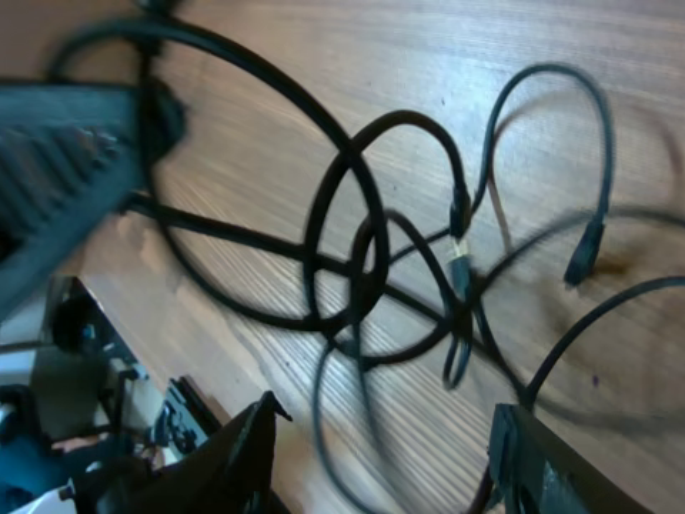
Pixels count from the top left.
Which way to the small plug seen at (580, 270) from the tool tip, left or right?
The small plug seen at (580, 270)? right.

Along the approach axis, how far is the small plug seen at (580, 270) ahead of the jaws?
About 195 mm along the axis.

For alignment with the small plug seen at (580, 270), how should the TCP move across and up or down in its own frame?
It's 121 mm to the right and 60 mm down.

